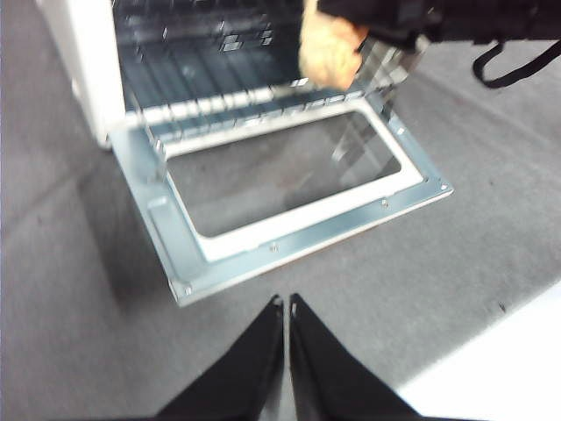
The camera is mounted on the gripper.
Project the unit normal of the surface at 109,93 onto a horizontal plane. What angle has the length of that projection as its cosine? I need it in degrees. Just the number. 2
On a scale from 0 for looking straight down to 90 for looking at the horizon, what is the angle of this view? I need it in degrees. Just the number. 33
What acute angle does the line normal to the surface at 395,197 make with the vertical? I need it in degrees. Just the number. 5
